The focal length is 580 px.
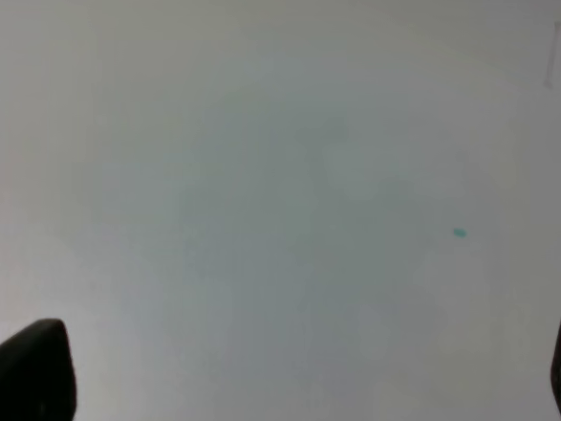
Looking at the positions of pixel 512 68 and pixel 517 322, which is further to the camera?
pixel 512 68

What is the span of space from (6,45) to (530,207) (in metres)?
0.394

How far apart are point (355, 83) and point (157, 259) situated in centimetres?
20.1

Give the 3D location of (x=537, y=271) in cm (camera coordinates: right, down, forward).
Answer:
(16.6, 3.9, 37.7)

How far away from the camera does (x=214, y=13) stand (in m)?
0.465

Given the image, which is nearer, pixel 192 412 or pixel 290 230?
pixel 192 412

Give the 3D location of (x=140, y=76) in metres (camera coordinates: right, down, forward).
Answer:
(-0.103, -0.099, 0.429)

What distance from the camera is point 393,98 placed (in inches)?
17.22

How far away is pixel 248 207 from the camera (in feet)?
1.261

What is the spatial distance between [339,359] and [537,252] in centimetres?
15.3

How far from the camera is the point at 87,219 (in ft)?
1.215

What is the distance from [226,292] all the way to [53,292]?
10.1 centimetres

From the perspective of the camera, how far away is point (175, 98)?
42.2 centimetres

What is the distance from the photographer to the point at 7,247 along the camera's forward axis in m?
0.357

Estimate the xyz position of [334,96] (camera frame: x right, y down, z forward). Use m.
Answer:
(0.040, -0.086, 0.435)

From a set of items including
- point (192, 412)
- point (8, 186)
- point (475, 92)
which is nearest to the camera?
point (192, 412)

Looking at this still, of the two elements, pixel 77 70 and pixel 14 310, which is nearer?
pixel 14 310

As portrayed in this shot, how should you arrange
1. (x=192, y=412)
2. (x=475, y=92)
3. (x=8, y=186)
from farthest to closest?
(x=475, y=92)
(x=8, y=186)
(x=192, y=412)

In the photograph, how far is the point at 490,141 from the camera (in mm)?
425

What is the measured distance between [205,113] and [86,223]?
115mm

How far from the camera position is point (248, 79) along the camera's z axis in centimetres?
43.6

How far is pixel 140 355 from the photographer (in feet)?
1.088

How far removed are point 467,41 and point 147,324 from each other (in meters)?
0.332
